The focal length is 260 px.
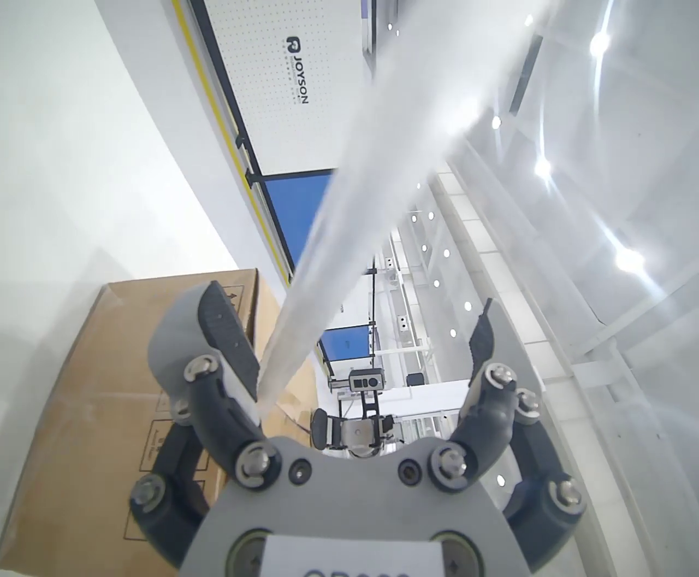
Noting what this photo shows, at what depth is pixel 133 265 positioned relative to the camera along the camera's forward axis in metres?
0.299

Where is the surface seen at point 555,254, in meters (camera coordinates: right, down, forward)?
(4.210, -0.725, 5.383)

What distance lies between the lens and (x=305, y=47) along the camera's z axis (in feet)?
5.423

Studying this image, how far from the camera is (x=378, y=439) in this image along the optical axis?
0.411 m

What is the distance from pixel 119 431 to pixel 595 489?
22.359 feet

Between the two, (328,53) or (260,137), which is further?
(260,137)

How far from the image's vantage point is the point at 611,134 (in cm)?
364.9

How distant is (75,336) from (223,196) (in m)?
1.923

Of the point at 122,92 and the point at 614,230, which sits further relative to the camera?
the point at 614,230

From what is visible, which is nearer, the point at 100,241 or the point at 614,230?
the point at 100,241

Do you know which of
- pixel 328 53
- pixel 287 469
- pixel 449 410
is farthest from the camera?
pixel 449 410

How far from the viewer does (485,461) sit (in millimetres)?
61

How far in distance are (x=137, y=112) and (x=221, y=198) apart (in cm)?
171.4

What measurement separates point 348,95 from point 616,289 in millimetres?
5407

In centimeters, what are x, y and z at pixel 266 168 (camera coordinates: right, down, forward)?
(-79.3, -106.2, 227.0)

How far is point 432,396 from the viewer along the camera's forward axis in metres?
6.372

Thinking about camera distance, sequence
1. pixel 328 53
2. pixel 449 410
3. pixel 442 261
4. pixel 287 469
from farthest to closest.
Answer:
pixel 442 261 > pixel 449 410 > pixel 328 53 > pixel 287 469

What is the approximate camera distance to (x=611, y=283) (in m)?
4.364

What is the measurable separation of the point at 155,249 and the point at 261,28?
204.3 centimetres

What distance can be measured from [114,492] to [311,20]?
7.570 feet

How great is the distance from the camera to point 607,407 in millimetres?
4617

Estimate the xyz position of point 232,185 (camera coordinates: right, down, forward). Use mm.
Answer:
(-969, -813, 2017)

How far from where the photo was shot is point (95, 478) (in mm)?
160
